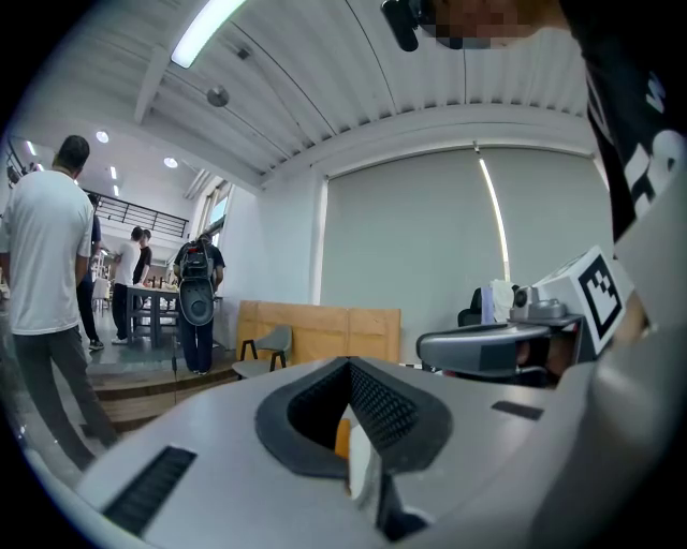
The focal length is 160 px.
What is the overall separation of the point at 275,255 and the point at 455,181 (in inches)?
82.33

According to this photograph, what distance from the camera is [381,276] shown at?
143.7cm

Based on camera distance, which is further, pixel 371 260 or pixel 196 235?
pixel 196 235

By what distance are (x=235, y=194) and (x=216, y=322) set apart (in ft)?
8.350

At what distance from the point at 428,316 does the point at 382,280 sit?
501 millimetres

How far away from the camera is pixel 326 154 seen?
1.636m

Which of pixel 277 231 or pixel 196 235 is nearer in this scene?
pixel 277 231

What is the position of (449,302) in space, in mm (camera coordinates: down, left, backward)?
(231, -831, -1157)

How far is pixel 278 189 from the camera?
6.807 ft

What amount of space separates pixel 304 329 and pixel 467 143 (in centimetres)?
249.0

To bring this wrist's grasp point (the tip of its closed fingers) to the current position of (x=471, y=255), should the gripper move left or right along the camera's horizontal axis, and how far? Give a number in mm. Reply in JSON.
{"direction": "right", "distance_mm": 1022}

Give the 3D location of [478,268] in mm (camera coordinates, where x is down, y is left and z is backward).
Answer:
(-45, -1066, -1086)

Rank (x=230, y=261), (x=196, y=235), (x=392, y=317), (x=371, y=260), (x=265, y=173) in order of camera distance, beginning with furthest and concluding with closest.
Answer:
(x=196, y=235)
(x=230, y=261)
(x=265, y=173)
(x=371, y=260)
(x=392, y=317)

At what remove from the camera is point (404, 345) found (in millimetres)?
1256

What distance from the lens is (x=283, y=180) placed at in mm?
2060

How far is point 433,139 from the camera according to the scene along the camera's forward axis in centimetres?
123.6

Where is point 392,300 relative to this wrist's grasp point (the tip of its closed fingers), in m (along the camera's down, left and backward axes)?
(0.178, -0.400, -1.252)

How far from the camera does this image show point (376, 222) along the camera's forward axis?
153.5cm

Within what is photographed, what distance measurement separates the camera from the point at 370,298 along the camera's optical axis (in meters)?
1.449

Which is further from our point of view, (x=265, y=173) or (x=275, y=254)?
(x=265, y=173)

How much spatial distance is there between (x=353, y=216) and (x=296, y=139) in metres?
1.223

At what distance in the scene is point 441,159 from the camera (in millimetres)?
1311

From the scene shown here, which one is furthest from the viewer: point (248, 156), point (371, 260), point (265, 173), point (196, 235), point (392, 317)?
point (196, 235)

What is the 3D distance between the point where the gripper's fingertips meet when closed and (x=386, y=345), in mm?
1149

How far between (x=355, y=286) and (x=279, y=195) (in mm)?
1661

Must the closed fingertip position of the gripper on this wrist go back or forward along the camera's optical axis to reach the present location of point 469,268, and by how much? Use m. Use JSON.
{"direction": "forward", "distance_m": 1.008}

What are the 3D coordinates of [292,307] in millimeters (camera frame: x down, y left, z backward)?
(331, 528, -1559)
